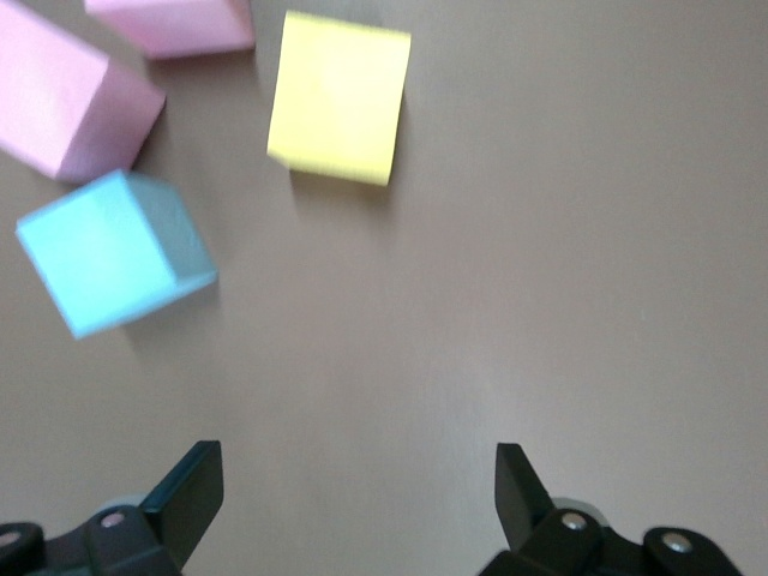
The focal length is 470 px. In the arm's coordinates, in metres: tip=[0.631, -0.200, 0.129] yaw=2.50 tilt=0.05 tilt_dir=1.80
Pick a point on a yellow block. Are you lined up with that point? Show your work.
Yellow block: at (340, 96)
Where the gripper would land: (364, 366)
Offset right in the image ≈ -0.007 m
Offset up in the image ≈ 0.147 m
Image right, in the arm's axes = (cos(yaw), sin(yaw)) = (cos(2.50), sin(2.50)) = (-0.801, 0.598)
Image up, in the arm's axes = (-sin(yaw), cos(yaw)) = (-0.598, -0.801)
Move = offset right × image right + offset up × image up = -0.007 × (-0.801, 0.598) + 0.147 × (-0.598, -0.801) = (-0.082, -0.122) m
Target = tip + move = (0.631, -0.200) + (-0.082, -0.122) = (0.549, -0.322) m
Length of the move = √((-0.082)² + (-0.122)²) = 0.147 m
Lined up (within 0.02 m)? 0.147 ≥ 0.02, so no
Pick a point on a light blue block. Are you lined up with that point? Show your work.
Light blue block: at (114, 250)
Where the gripper would land: (364, 366)
Offset right in the image ≈ -0.119 m
Offset up in the image ≈ 0.078 m
Image right, in the arm's axes = (cos(yaw), sin(yaw)) = (cos(2.50), sin(2.50)) = (-0.801, 0.598)
Image up, in the arm's axes = (-sin(yaw), cos(yaw)) = (-0.598, -0.801)
Move = offset right × image right + offset up × image up = -0.119 × (-0.801, 0.598) + 0.078 × (-0.598, -0.801) = (0.049, -0.134) m
Target = tip + move = (0.631, -0.200) + (0.049, -0.134) = (0.680, -0.334) m
Length of the move = √(0.049² + (-0.134)²) = 0.143 m
Lined up (within 0.02 m)? 0.143 ≥ 0.02, so no
